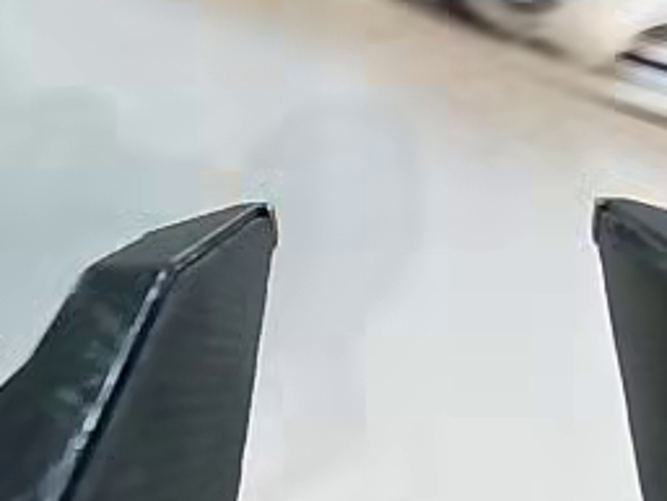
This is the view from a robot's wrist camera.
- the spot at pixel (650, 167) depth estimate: 18.1 centimetres
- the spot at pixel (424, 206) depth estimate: 15.2 centimetres
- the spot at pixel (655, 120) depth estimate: 18.4 centimetres
